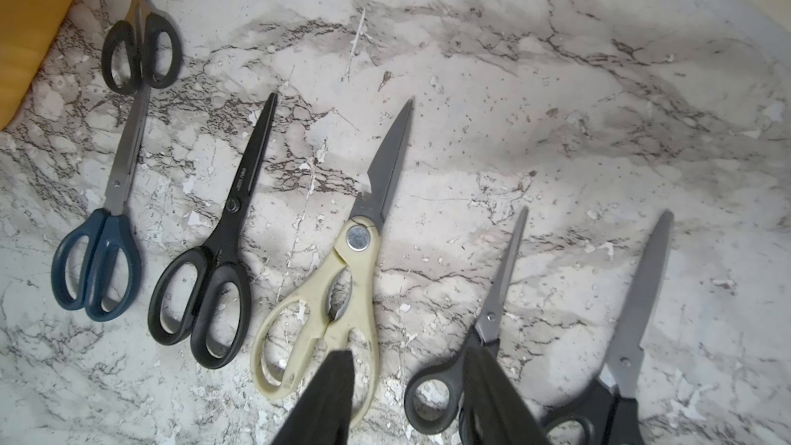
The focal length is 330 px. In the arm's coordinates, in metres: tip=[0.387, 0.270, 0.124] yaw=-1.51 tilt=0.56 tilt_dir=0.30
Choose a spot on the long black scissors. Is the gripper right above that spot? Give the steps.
Long black scissors: pixel (603, 408)
Where the gripper would land: (427, 284)
Offset right in the picture ≈ 0.098 m
Offset up in the picture ≈ -0.058 m
Picture right, in the arm's axes = (cos(yaw), sin(yaw)) = (cos(-1.51), sin(-1.51)) = (0.061, -0.998)
Picture up, in the arm's axes = (-sin(yaw), cos(yaw)) = (0.998, 0.061)
Move = offset right × picture right + offset up × picture up = 0.098 × (0.061, -0.998) + (-0.058) × (0.998, 0.061) = (-0.052, -0.101) m
Target = tip + move = (0.387, 0.270) + (-0.052, -0.101) = (0.335, 0.169) m
Distance to move = √((-0.052)² + (-0.101)²) = 0.114 m
Lined up (within 0.02 m)? 0.114 ≥ 0.02, so no
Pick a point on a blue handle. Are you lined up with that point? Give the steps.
Blue handle: pixel (90, 230)
Where the gripper would land: (427, 284)
Offset right in the picture ≈ -0.239 m
Offset up in the picture ≈ 0.028 m
Picture right, in the arm's axes = (cos(yaw), sin(yaw)) = (cos(-1.51), sin(-1.51)) = (0.061, -0.998)
Picture up, in the arm's axes = (-sin(yaw), cos(yaw)) = (0.998, 0.061)
Move = offset right × picture right + offset up × picture up = -0.239 × (0.061, -0.998) + 0.028 × (0.998, 0.061) = (0.013, 0.240) m
Target = tip + move = (0.387, 0.270) + (0.013, 0.240) = (0.400, 0.510) m
Distance to move = √(0.013² + 0.240²) = 0.240 m
Lined up (within 0.02 m)? 0.240 ≥ 0.02, so no
